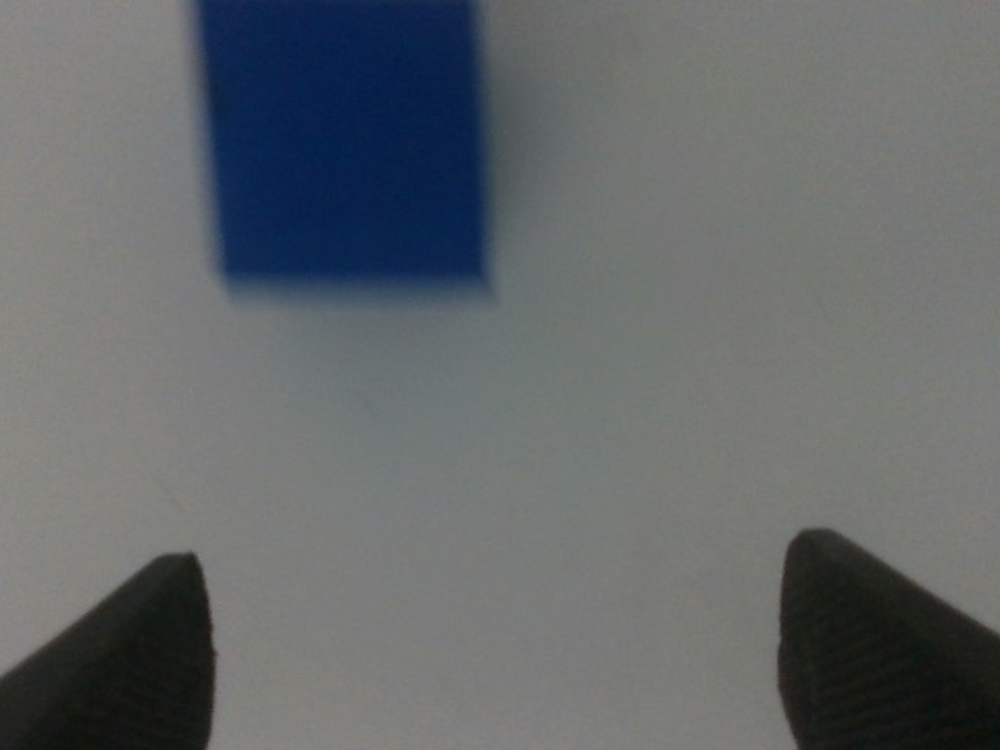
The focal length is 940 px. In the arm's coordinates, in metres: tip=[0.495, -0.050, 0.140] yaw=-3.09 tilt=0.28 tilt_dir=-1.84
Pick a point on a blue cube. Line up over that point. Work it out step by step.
Blue cube: pixel (346, 142)
Where the gripper would land: (455, 464)
Gap right in the picture: about -0.020 m
Gap up in the picture: about 0.068 m
Picture right, in the arm's axes = (cos(yaw), sin(yaw)) = (cos(-3.09), sin(-3.09)) = (-0.999, -0.052)
Picture up, in the arm's axes = (-sin(yaw), cos(yaw)) = (0.052, -0.999)
Move = gap right * picture right + gap up * picture up = -0.020 * (-0.999, -0.052) + 0.068 * (0.052, -0.999) = (0.024, -0.067) m
Goal = tip + move = (0.495, -0.050) + (0.024, -0.067) = (0.519, -0.117) m
Length of the move = sqrt(0.024^2 + (-0.067)^2) = 0.071 m
Lined up already (within 0.02 m)? 0.071 >= 0.02, so no
